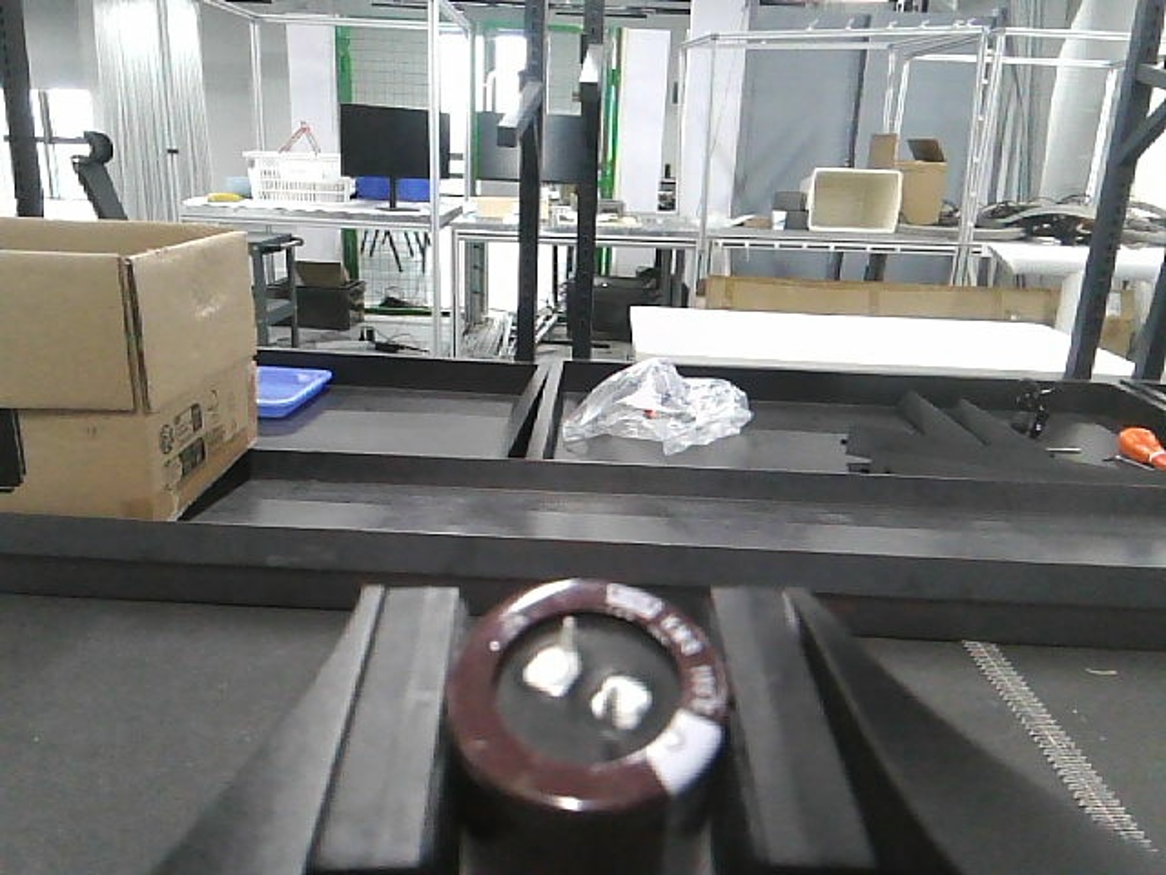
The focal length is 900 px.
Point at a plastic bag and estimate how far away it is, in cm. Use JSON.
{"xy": [645, 401], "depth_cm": 151.9}
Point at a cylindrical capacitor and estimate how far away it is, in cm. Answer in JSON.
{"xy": [589, 691], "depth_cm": 8.8}
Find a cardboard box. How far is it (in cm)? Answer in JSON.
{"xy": [128, 318], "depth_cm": 75.0}
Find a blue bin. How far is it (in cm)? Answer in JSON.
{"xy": [285, 387], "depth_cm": 167.3}
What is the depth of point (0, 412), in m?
0.776
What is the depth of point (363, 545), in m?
0.757
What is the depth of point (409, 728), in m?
0.086
